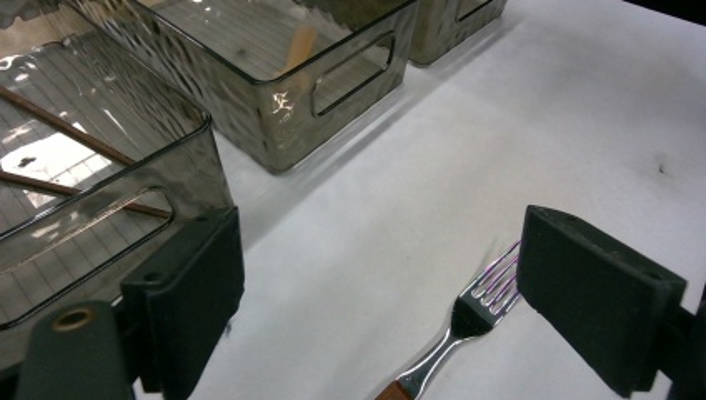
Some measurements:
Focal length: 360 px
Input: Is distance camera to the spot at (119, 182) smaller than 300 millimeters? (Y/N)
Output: Y.
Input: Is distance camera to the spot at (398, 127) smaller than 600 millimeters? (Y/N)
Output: Y.
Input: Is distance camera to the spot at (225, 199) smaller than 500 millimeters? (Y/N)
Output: Y.
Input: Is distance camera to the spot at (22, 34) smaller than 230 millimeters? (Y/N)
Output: N.
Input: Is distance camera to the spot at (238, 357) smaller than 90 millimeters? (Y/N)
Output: N.
